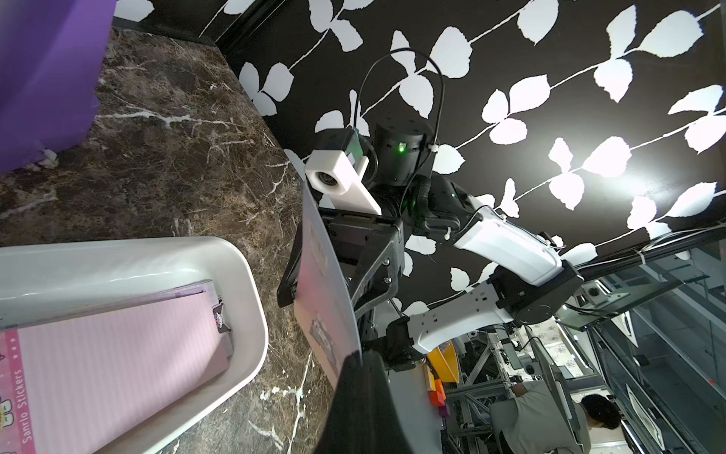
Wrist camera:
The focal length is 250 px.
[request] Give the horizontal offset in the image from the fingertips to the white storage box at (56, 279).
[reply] 26.6 cm left.
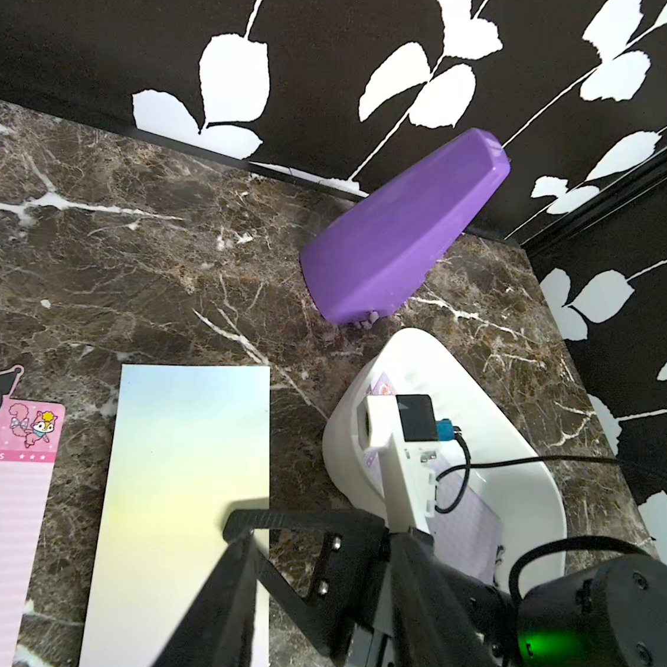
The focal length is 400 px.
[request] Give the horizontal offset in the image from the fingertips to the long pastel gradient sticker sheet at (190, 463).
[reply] 7.3 cm left.
